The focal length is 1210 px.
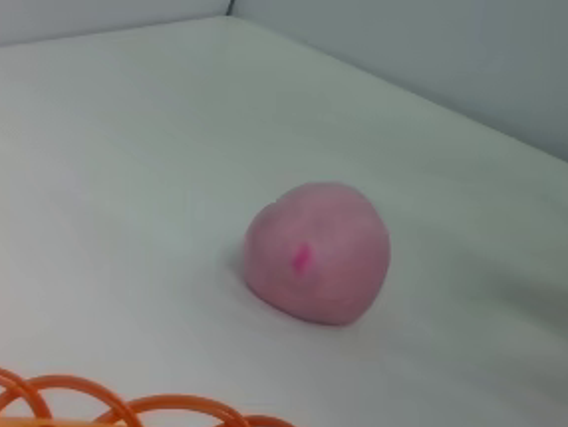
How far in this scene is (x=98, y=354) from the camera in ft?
1.476

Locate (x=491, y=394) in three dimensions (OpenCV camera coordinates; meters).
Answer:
(0.089, 0.077, 0.521)

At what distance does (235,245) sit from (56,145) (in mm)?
110

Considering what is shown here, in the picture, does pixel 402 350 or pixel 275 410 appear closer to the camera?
pixel 275 410

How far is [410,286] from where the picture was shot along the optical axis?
0.591m

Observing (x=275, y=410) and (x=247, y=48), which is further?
(x=247, y=48)

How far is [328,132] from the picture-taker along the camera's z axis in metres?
0.767

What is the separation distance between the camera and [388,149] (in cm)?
77.2

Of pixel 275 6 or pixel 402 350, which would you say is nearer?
pixel 402 350

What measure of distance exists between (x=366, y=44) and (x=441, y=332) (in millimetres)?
411

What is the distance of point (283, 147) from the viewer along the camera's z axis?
712mm

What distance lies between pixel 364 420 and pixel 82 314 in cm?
11.5

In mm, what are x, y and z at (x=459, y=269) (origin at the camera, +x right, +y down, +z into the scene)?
(92, 29, 632)

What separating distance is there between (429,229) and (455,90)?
0.264 meters

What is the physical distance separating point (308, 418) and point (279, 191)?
0.694 feet

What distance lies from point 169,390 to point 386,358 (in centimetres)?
11.3

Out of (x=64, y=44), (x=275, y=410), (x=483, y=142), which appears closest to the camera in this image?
(x=275, y=410)

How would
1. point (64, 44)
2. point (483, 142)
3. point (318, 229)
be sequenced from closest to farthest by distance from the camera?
point (318, 229)
point (64, 44)
point (483, 142)

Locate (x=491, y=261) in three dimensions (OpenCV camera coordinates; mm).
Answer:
(113, 26, 658)

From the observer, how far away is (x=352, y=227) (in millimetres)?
517

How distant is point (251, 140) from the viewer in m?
0.709

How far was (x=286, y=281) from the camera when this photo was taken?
51.6cm

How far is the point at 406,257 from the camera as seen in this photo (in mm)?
623
